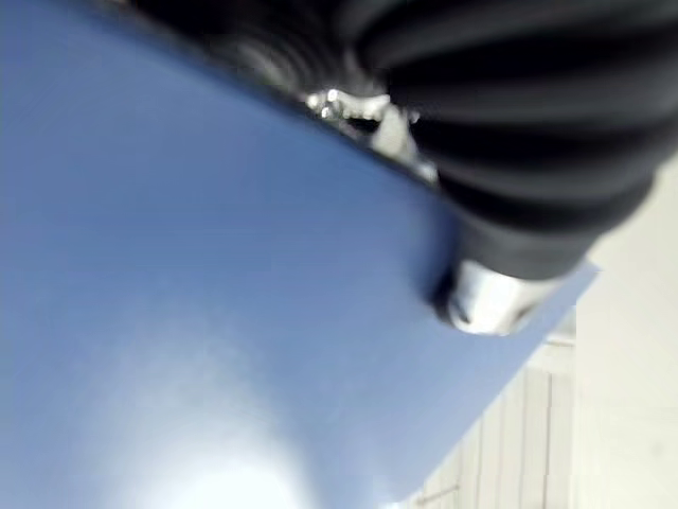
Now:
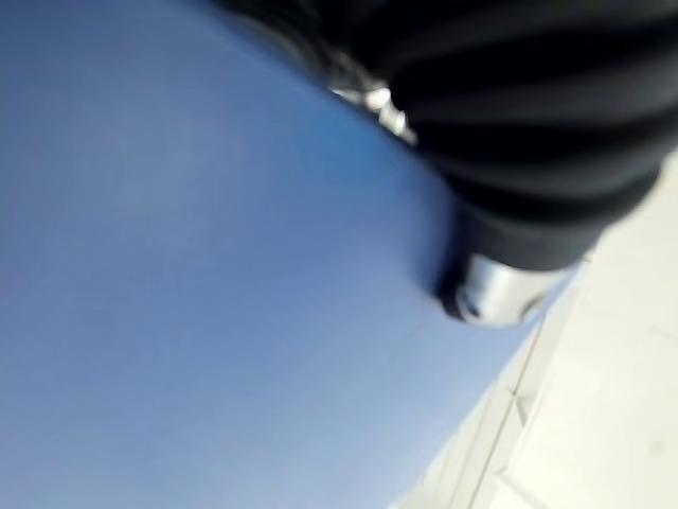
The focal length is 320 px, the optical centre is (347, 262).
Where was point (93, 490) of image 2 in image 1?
out of view
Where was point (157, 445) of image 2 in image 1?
out of view
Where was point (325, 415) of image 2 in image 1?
out of view
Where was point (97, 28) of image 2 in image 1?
out of view
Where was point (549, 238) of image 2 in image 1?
on the gripper
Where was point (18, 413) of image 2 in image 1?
out of view
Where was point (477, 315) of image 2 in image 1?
on the gripper
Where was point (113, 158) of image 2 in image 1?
out of view
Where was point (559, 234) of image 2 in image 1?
on the gripper
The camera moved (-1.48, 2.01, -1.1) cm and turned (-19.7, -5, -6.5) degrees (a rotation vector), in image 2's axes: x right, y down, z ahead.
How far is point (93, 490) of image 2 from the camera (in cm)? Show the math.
In image 1: out of view, so can't triangulate
Depth by eye ≈ 6.0 cm
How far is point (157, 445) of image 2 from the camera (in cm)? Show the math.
In image 1: out of view, so can't triangulate
Depth by eye ≈ 6.5 cm
